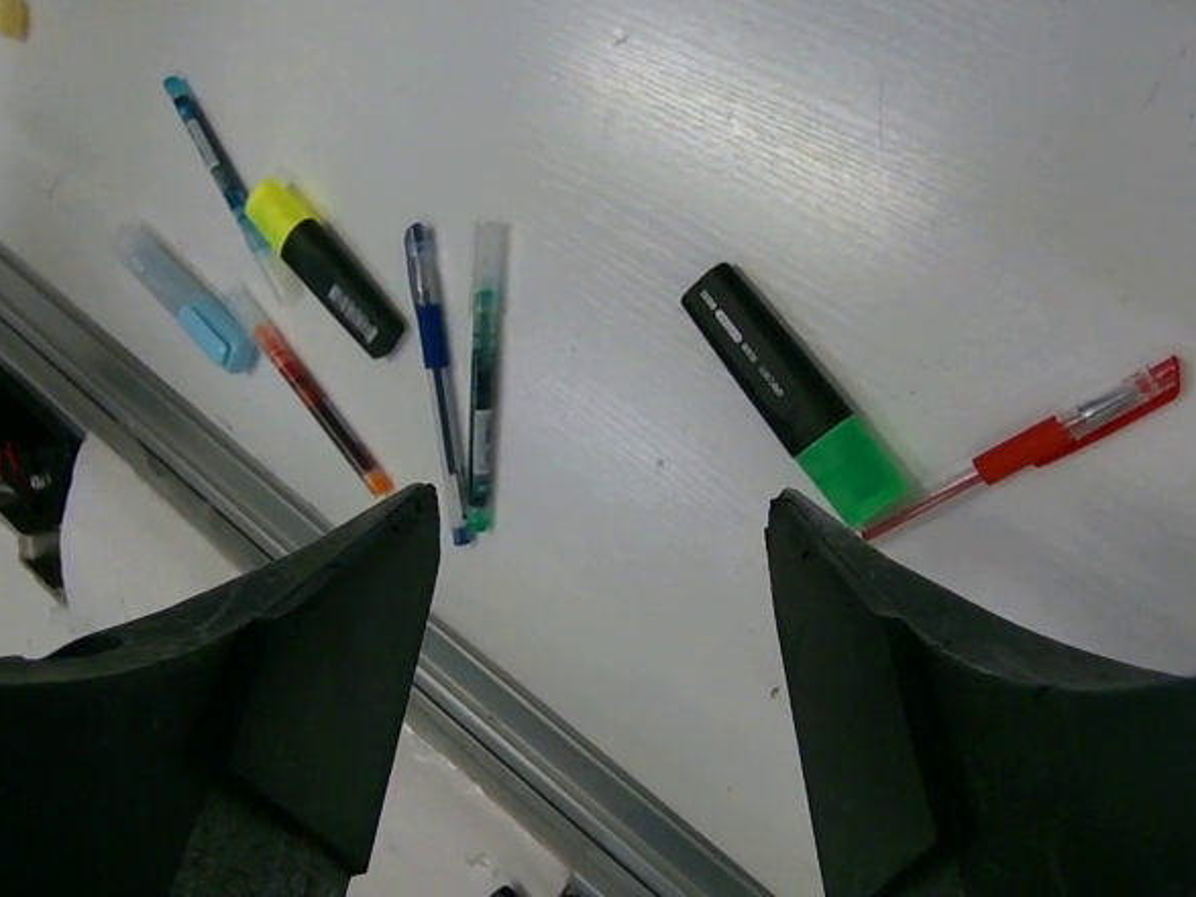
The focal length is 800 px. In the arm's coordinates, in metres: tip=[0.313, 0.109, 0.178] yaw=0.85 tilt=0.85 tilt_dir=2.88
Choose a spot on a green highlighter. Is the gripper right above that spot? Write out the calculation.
Green highlighter: pixel (773, 367)
Going straight down, the gripper lands at: (811, 407)
Error right in the picture: about -0.015 m
Error up in the picture: about 0.014 m
Picture right, in the arm's axes = (cos(yaw), sin(yaw)) = (cos(0.85), sin(0.85)) = (0.660, 0.751)
Picture up, in the arm's axes = (-sin(yaw), cos(yaw)) = (-0.751, 0.660)
Move = error right * picture right + error up * picture up = -0.015 * (0.660, 0.751) + 0.014 * (-0.751, 0.660) = (-0.020, -0.002) m
New position = tip + move = (0.313, 0.109) + (-0.020, -0.002) = (0.293, 0.107) m
Distance to move = sqrt((-0.020)^2 + (-0.002)^2) = 0.02010 m
Lined up (within 0.02 m)? 0.02010 >= 0.02, so no
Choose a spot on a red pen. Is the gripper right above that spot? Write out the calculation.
Red pen: pixel (1150, 388)
Going straight down, the gripper lands at: (811, 407)
Error right in the picture: about 0.101 m
Error up in the picture: about 0.012 m
Picture right, in the arm's axes = (cos(yaw), sin(yaw)) = (cos(0.85), sin(0.85)) = (0.660, 0.751)
Picture up, in the arm's axes = (-sin(yaw), cos(yaw)) = (-0.751, 0.660)
Move = error right * picture right + error up * picture up = 0.101 * (0.660, 0.751) + 0.012 * (-0.751, 0.660) = (0.058, 0.084) m
New position = tip + move = (0.313, 0.109) + (0.058, 0.084) = (0.371, 0.193) m
Distance to move = sqrt(0.058^2 + 0.084^2) = 0.102 m
Lined up (within 0.02 m)? 0.102 >= 0.02, so no
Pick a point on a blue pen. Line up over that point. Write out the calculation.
Blue pen: pixel (420, 249)
Going straight down, the gripper lands at: (811, 407)
Error right in the picture: about -0.182 m
Error up in the picture: about 0.060 m
Picture right, in the arm's axes = (cos(yaw), sin(yaw)) = (cos(0.85), sin(0.85)) = (0.660, 0.751)
Picture up, in the arm's axes = (-sin(yaw), cos(yaw)) = (-0.751, 0.660)
Move = error right * picture right + error up * picture up = -0.182 * (0.660, 0.751) + 0.060 * (-0.751, 0.660) = (-0.165, -0.097) m
New position = tip + move = (0.313, 0.109) + (-0.165, -0.097) = (0.148, 0.012) m
Distance to move = sqrt((-0.165)^2 + (-0.097)^2) = 0.191 m
Lined up before the move (within 0.02 m)? 0.191 >= 0.02, so no
